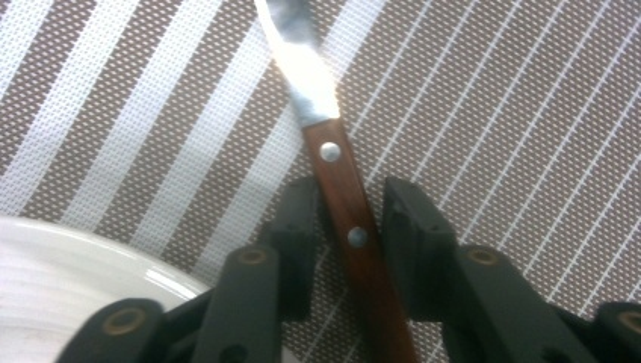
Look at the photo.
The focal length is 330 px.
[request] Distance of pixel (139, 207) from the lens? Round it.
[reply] roughly 11 cm
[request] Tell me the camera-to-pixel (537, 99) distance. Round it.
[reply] roughly 11 cm
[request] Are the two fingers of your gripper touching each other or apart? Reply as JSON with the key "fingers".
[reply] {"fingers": "apart"}
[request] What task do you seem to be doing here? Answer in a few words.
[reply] Picking up a knife
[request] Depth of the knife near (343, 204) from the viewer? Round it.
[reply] roughly 9 cm
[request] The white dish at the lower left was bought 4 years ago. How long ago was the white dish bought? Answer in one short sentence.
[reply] The white dish was bought 4 years ago.
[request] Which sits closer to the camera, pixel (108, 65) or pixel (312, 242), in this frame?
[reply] pixel (312, 242)
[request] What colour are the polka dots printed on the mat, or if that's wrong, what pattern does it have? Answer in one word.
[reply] Stripes
